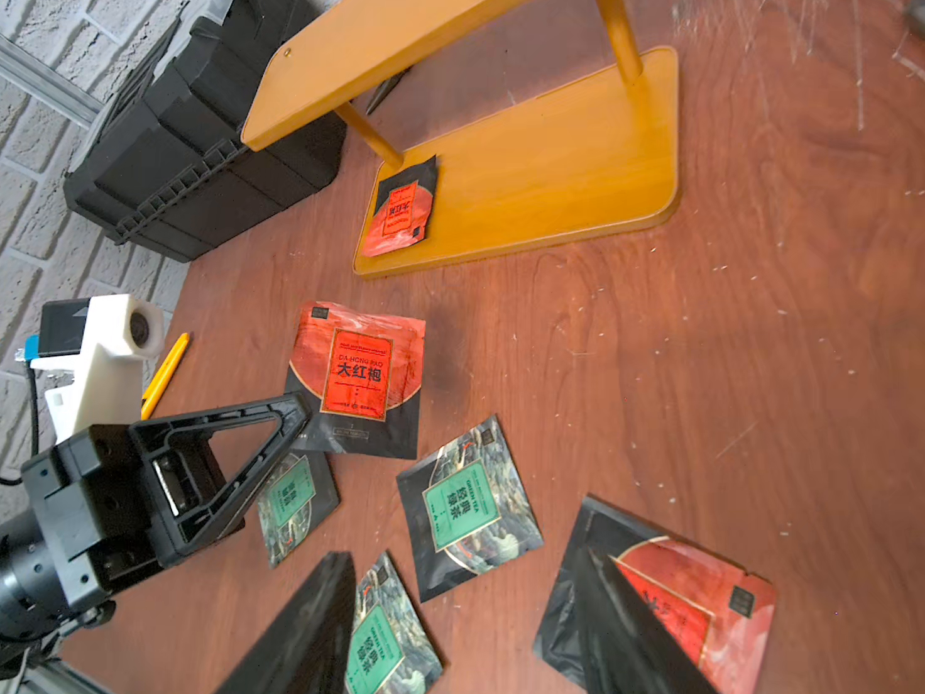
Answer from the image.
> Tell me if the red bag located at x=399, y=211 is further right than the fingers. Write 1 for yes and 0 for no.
0
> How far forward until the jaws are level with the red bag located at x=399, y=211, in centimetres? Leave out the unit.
35.4
